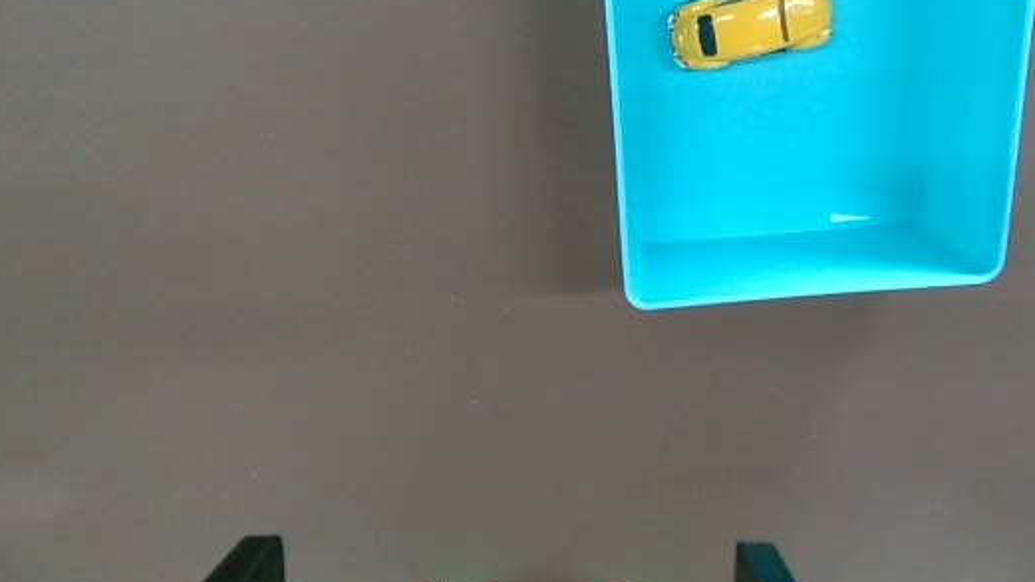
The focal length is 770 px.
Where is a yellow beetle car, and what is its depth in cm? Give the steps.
Location: (724, 28)
Opposite edges: (673, 42), (831, 5)
Size in the image = sqrt((831 - 673)^2 + (42 - 5)^2) = 162 px
Physical size: about 10.5 cm
Depth = focal length * physical size / size in the image = 770 * 10.5 / 162 = 49.9 cm
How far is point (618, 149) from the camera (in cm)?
45.9
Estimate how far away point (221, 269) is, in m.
0.603
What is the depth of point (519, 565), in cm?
70.2
